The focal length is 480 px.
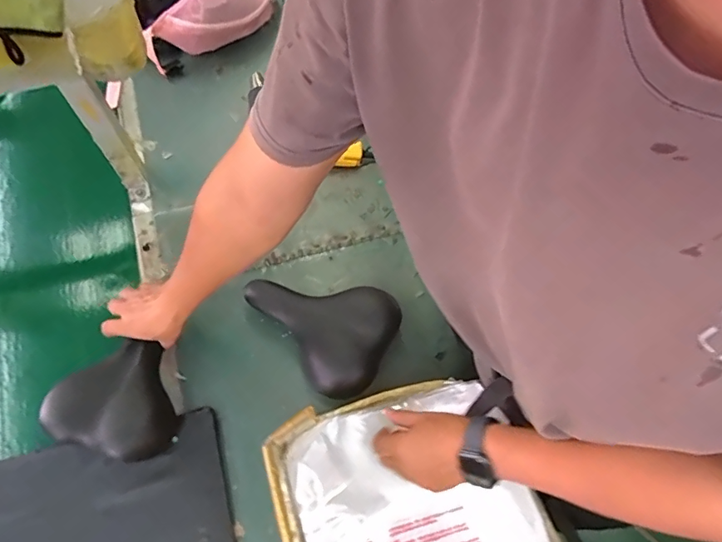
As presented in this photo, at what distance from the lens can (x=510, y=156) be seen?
0.292 metres

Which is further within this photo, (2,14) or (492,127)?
(2,14)

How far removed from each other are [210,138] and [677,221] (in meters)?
0.887

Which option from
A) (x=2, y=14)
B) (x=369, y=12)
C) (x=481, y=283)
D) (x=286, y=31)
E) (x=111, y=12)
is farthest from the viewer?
(x=111, y=12)

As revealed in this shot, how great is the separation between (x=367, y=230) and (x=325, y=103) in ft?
1.740

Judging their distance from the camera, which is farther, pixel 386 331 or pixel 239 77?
pixel 239 77

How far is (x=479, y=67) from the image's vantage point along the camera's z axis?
0.909 ft

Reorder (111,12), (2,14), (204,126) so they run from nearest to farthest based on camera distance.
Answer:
(2,14) < (111,12) < (204,126)

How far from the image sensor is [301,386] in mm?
785

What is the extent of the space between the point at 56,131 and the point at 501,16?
5.725ft

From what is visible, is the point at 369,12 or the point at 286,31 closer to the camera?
the point at 369,12

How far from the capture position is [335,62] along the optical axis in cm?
33.2

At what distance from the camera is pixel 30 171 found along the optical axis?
1.602 m

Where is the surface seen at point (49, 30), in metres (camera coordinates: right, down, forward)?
(-0.349, -0.267, 0.529)

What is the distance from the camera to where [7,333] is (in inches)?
42.19

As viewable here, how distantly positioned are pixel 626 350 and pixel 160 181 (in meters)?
0.840

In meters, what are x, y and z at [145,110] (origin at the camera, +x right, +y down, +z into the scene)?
(-0.438, -0.323, 0.964)

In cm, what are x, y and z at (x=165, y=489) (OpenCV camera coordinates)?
(-29.4, 32.8, 68.0)

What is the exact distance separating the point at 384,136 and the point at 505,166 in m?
0.100

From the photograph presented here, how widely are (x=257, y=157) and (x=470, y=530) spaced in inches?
21.44

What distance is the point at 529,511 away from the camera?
626 mm

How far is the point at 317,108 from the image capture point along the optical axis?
362mm

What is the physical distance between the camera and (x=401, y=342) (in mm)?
806
